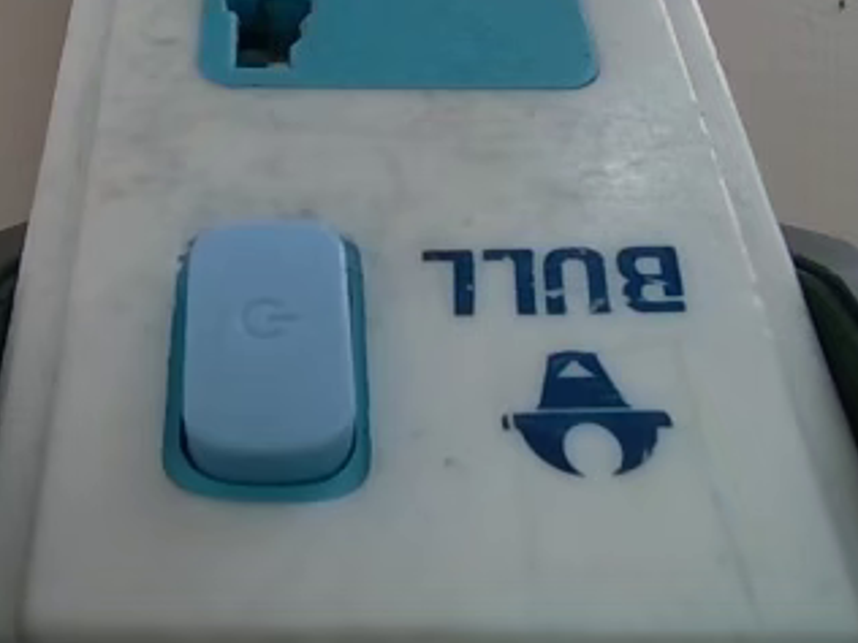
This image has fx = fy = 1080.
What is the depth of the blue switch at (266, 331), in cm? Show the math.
True size ~ 1.9 cm
Opposite edges: (266, 223), (266, 500)
Size in the image = 500 - 223 = 277 px
Depth = focal length * true size / size in the image = 1080 * 1.9 / 277 = 7.4 cm
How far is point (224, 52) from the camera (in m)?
0.09
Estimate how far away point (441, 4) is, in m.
0.09
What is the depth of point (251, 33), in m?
0.10
